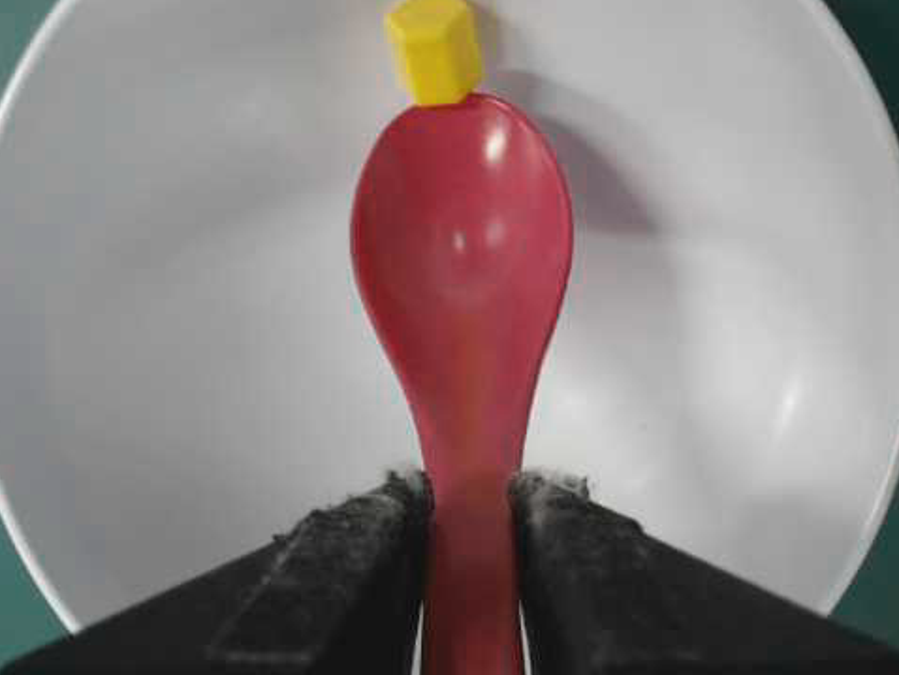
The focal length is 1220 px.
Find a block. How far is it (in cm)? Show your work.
Position in the image: (435, 46)
Opposite edges: (394, 54), (480, 40)
Apparent size = √((480 - 394)² + (54 - 40)²) = 87 px
True size ≈ 1.4 cm
Depth = focal length · true size / apparent size = 1220 · 1.4 / 87 = 19.6 cm
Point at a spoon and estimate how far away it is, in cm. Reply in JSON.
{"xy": [463, 266], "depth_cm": 18.7}
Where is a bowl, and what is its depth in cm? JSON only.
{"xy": [123, 360], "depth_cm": 22.1}
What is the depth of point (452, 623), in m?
0.155
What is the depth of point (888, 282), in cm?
17.6
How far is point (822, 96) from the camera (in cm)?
17.7
